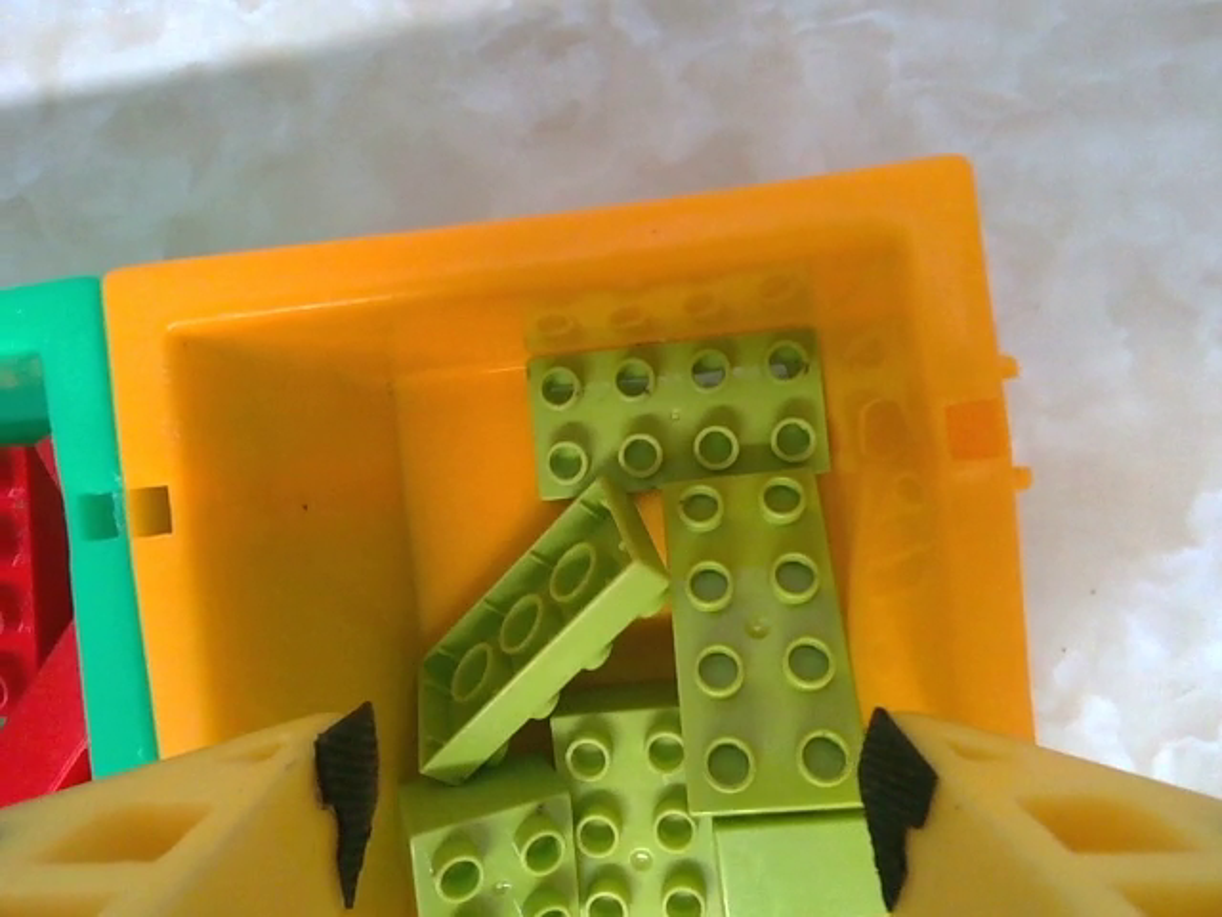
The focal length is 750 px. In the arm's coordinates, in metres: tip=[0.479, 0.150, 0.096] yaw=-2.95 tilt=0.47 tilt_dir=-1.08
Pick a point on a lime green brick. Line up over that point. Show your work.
Lime green brick: at (760, 658)
Going straight down, the gripper lands at: (664, 622)
Error right in the image ≈ 0.020 m
Error up in the image ≈ 0.001 m
Image right, in the arm's axes = (cos(yaw), sin(yaw)) = (cos(-2.95), sin(-2.95)) = (-0.982, -0.190)
Image up, in the arm's axes = (-sin(yaw), cos(yaw)) = (0.190, -0.982)
Move = error right × image right + error up × image up = 0.020 × (-0.982, -0.190) + 0.001 × (0.190, -0.982) = (-0.019, -0.005) m
Goal = tip + move = (0.479, 0.150) + (-0.019, -0.005) = (0.460, 0.145) m
Length of the move = √((-0.019)² + (-0.005)²) = 0.01965 m
Lined up already (within 0.02 m)? 0.01965 < 0.02, so yes
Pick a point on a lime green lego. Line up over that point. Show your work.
Lime green lego: at (545, 625)
Going straight down, the gripper lands at: (664, 622)
Error right in the image ≈ -0.022 m
Error up in the image ≈ 0.004 m
Image right, in the arm's axes = (cos(yaw), sin(yaw)) = (cos(-2.95), sin(-2.95)) = (-0.982, -0.190)
Image up, in the arm's axes = (-sin(yaw), cos(yaw)) = (0.190, -0.982)
Move = error right × image right + error up × image up = -0.022 × (-0.982, -0.190) + 0.004 × (0.190, -0.982) = (0.022, 0.000) m
Goal = tip + move = (0.479, 0.150) + (0.022, 0.000) = (0.501, 0.150) m
Length of the move = √(0.022² + 0.000²) = 0.022 m
Lined up already (within 0.02 m)? 0.022 ≥ 0.02, so no
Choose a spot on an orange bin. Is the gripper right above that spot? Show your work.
Orange bin: at (319, 400)
Going straight down, the gripper lands at: (664, 622)
Error right in the image ≈ -0.063 m
Error up in the image ≈ 0.049 m
Image right, in the arm's axes = (cos(yaw), sin(yaw)) = (cos(-2.95), sin(-2.95)) = (-0.982, -0.190)
Image up, in the arm's axes = (-sin(yaw), cos(yaw)) = (0.190, -0.982)
Move = error right × image right + error up × image up = -0.063 × (-0.982, -0.190) + 0.049 × (0.190, -0.982) = (0.071, -0.036) m
Goal = tip + move = (0.479, 0.150) + (0.071, -0.036) = (0.550, 0.114) m
Length of the move = √(0.071² + (-0.036)²) = 0.080 m
Lined up (within 0.02 m)? 0.080 ≥ 0.02, so no
